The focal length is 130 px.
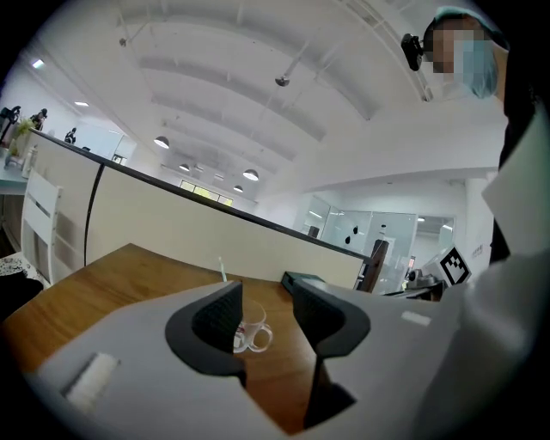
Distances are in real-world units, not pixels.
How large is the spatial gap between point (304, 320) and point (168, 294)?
0.39 m

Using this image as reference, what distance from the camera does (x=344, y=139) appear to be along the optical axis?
2.48 m

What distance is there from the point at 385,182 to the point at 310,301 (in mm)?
2417

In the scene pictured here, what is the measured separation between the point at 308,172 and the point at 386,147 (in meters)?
2.26

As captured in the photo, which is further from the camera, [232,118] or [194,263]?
[232,118]

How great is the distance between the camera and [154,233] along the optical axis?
0.42 m

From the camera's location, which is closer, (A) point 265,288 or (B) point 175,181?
(A) point 265,288

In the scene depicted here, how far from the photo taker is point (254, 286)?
0.52 meters

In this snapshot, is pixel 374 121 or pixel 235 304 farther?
pixel 374 121

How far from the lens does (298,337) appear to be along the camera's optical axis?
285 millimetres

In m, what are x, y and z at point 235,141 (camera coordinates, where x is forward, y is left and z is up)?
(4.150, 1.344, 2.753)

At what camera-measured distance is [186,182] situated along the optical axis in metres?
5.01

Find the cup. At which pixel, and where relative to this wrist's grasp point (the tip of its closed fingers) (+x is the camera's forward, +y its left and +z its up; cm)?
[251,329], offset (8.9, 5.0, -15.9)

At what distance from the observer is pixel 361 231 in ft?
11.80

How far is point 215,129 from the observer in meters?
3.71

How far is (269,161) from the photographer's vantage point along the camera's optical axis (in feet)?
15.79

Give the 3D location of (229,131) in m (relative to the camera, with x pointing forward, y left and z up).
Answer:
(3.745, 1.486, 2.890)

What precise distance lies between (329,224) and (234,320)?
4835 millimetres
